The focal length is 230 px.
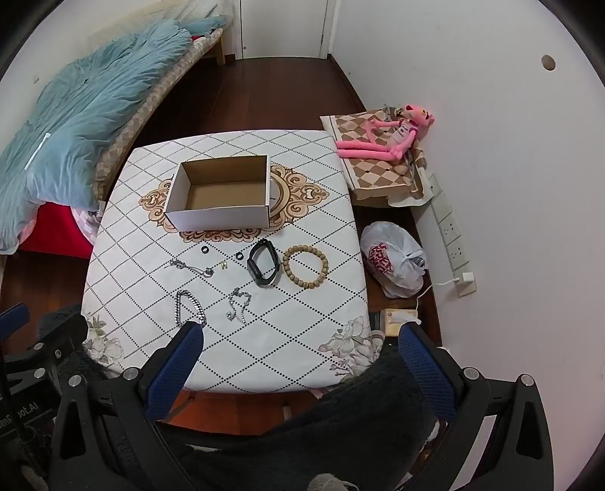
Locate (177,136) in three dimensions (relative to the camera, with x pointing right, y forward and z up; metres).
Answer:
(-0.746, 1.139, 0.732)

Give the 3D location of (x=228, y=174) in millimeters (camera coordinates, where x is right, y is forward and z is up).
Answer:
(-146, 435, 167)

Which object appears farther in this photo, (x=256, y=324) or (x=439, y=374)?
(x=256, y=324)

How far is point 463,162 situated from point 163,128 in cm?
163.5

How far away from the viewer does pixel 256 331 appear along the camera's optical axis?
0.348 metres

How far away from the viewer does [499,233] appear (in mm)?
452

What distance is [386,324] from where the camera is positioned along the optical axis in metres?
0.726

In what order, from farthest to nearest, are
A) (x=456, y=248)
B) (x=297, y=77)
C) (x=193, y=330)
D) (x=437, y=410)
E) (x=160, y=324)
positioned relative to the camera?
(x=297, y=77) > (x=456, y=248) > (x=160, y=324) > (x=193, y=330) > (x=437, y=410)

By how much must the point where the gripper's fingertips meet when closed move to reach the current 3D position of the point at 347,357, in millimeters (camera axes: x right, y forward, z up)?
(72, 210, -123)

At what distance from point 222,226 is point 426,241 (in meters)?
0.755

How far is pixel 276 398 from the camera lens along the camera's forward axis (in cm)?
67.3

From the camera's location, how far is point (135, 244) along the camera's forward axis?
386 mm

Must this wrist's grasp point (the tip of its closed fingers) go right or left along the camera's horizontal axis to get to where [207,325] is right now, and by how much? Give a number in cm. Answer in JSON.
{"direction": "left", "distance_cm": 15.0}

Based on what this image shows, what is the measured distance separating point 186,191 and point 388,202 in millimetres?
657

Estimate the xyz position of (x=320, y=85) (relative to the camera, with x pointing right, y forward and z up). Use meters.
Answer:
(0.153, 1.474, 1.347)

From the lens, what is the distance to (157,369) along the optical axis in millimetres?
67

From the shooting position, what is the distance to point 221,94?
1.353 meters

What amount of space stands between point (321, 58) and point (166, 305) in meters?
2.646

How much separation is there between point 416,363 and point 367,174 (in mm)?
818

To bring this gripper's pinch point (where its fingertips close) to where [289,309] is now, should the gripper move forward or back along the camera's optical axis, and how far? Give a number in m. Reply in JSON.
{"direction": "forward", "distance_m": 0.236}

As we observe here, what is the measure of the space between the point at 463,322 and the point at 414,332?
719 mm

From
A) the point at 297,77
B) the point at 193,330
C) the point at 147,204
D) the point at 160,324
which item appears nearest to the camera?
the point at 193,330

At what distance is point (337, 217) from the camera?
1.441 feet

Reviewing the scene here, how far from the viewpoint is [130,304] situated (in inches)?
13.36

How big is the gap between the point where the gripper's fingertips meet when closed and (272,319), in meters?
0.241

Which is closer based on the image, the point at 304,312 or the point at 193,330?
the point at 193,330

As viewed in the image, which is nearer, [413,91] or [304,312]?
[304,312]
